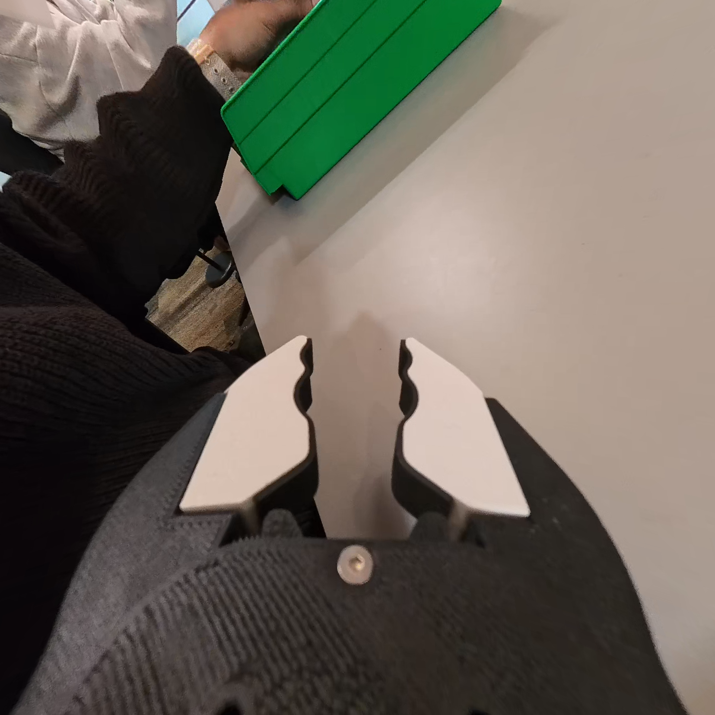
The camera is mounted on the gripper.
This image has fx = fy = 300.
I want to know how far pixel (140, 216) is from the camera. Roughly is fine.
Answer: It's 0.29 metres away.
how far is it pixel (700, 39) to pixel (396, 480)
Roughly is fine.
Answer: That's roughly 0.31 metres.
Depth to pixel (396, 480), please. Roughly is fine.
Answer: Roughly 0.08 metres from the viewpoint.
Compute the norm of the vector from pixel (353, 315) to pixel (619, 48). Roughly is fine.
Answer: 0.26 metres
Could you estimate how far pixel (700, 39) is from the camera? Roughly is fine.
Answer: Somewhere near 0.18 metres.
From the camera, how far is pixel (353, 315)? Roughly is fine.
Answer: 0.23 metres, roughly.
